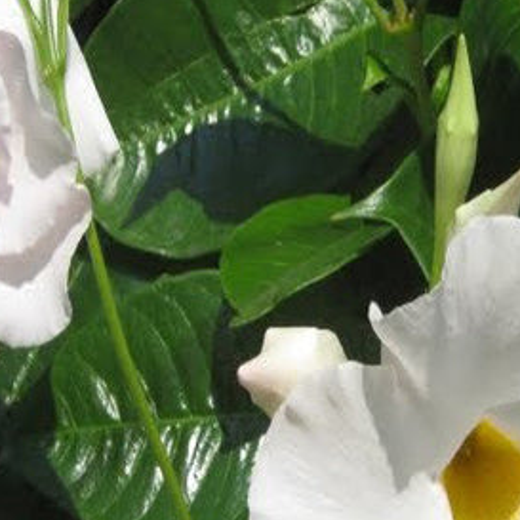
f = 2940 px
Operator: In this picture, how far from the camera is the point at column 23, row 183?
Robot: 40.2 centimetres.
Operator: Calculate the distance from the unopened bud at column 454, row 151 to the point at column 202, row 494.
Robot: 8.0 centimetres.
Operator: Quick check: how far is the point at column 176, row 128 from the point at column 23, row 183?
Robot: 10.0 centimetres.
Operator: hey which is further back, the unopened bud at column 454, row 151 or the point at column 282, row 185
Robot: The point at column 282, row 185.
Operator: Is the point at column 176, row 128 at less than 96 centimetres from the camera? Yes or no?
Robot: Yes.
Operator: Please report the distance between the lens and the point at column 202, row 494.
Robot: 47.4 centimetres.
